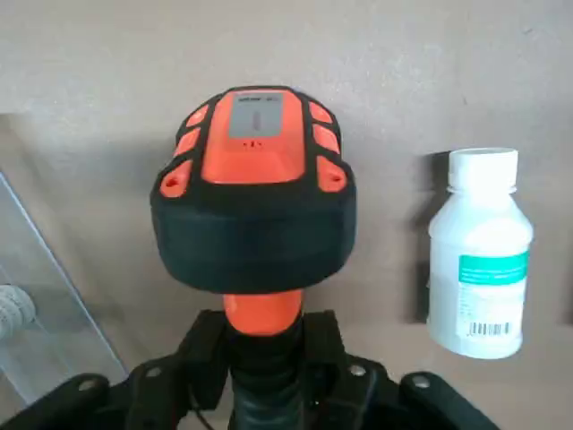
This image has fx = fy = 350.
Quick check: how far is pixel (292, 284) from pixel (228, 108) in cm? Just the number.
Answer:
6.9
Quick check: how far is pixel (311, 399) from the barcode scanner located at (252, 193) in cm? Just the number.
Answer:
7.1
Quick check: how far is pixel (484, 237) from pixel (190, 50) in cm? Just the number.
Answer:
16.7
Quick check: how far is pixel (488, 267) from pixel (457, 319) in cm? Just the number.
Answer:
3.1
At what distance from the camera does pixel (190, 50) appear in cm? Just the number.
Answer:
17.2
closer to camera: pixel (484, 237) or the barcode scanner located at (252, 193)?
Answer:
barcode scanner located at (252, 193)
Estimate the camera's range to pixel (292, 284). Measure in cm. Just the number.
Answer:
9.0
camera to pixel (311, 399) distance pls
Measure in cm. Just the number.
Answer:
11.1
